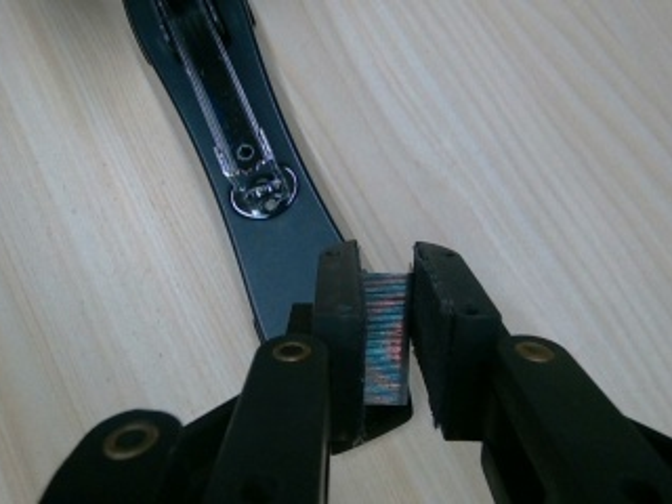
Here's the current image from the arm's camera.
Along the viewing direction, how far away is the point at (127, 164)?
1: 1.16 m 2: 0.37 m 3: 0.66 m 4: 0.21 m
4

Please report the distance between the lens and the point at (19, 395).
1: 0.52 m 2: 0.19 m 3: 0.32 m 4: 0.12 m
2

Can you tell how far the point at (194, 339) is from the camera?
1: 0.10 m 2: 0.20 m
2

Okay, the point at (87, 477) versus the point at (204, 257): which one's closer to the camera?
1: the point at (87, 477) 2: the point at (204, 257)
1

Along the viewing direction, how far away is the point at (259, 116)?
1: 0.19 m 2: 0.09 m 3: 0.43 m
1

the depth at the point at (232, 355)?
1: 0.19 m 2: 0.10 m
1

